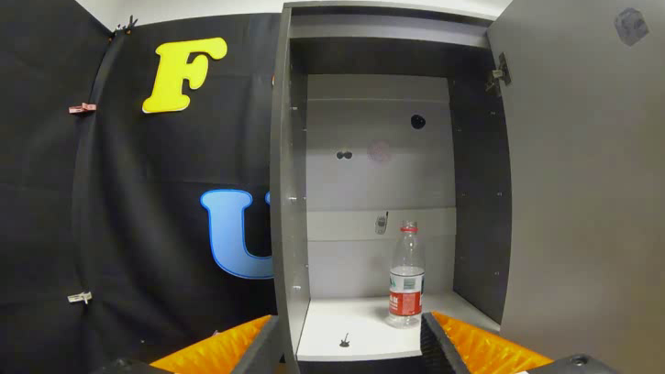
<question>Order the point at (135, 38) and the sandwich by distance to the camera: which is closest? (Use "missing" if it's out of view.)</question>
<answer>missing</answer>
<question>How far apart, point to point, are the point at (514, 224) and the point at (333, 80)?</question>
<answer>approx. 21.9 inches</answer>
